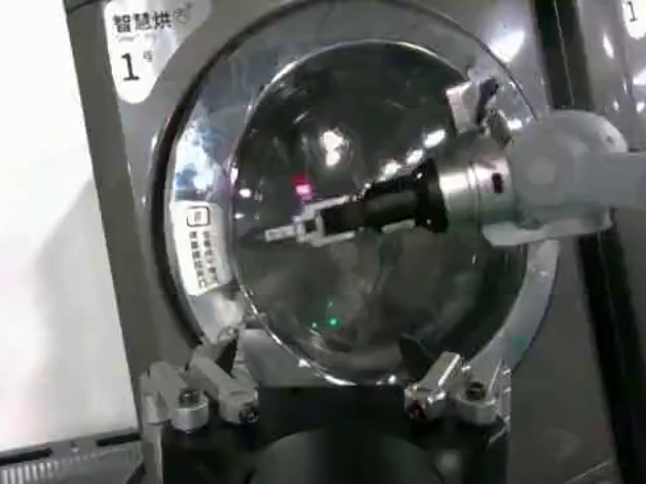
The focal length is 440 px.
Looking through the camera, the door located at column 394, row 296 is about 62.1 cm away.
When the point at column 45, row 321 and the point at column 394, row 253 are compared by camera distance, the farther is the point at column 45, row 321.
From the door located at column 394, row 296 to the point at column 16, row 350 it is 111.4 cm.
